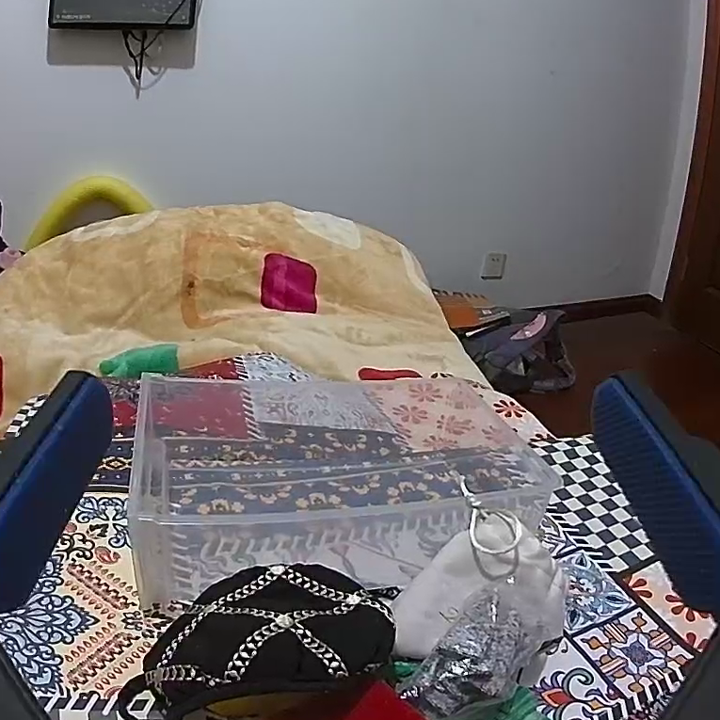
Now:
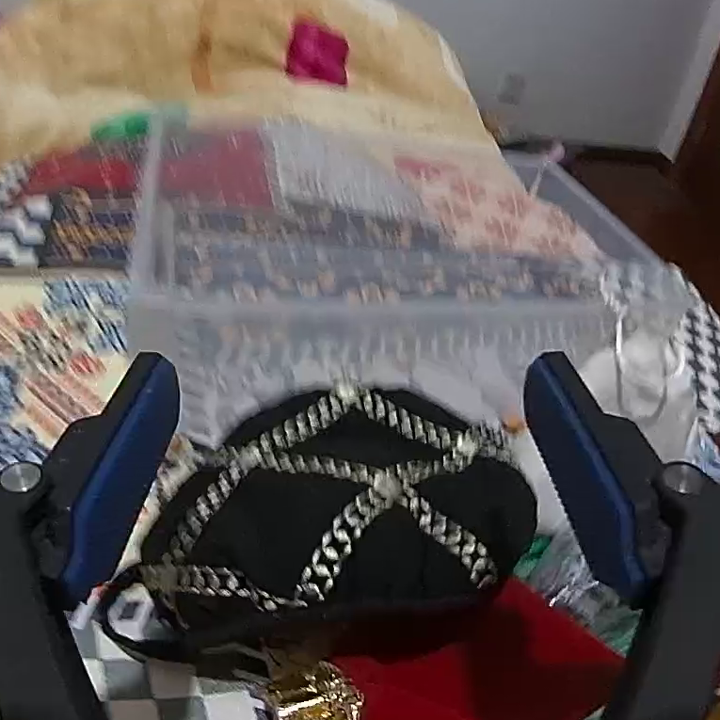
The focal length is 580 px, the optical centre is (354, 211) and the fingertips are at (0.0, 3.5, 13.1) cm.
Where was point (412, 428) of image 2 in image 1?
[318, 590]
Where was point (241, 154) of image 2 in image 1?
[221, 391]
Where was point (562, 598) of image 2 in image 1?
[417, 694]
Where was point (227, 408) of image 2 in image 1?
[206, 583]
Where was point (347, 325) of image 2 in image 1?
[297, 525]
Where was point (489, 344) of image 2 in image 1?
[411, 528]
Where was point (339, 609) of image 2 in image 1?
[249, 685]
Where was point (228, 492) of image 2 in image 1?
[194, 627]
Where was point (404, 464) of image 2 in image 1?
[300, 610]
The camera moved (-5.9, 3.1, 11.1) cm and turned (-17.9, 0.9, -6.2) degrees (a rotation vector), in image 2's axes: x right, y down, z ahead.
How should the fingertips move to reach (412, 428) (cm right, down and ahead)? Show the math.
In image 1: (318, 590)
Lens distortion: too large to triangulate
Depth ≈ 18.9 cm
Right of the camera ≈ 2.0 cm
Down from the camera ≈ 7.5 cm
From the fingertips = (right, down, depth) − fingertips = (2.0, 7.5, 18.9) − (0.0, 3.5, 13.1) = (2.0, 4.0, 5.8) cm
If I closed now, would that point be between the fingertips? no
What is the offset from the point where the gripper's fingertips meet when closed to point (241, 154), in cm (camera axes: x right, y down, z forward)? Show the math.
In image 1: (221, 391)
Lens distortion: too large to triangulate
Depth ≈ 32.2 cm
Right of the camera = (x − centre x) × depth / focal length = (241 − 354) × 32.2 / 580 = -6.3 cm
Down from the camera = (y − centre y) × depth / focal length = (154 − 211) × 32.2 / 580 = -3.2 cm
From the fingertips = (right, down, depth) − fingertips = (-6.3, -3.2, 32.2) − (0.0, 3.5, 13.1) = (-6.3, -6.7, 19.1) cm
If I closed now, would that point be between the fingertips? no
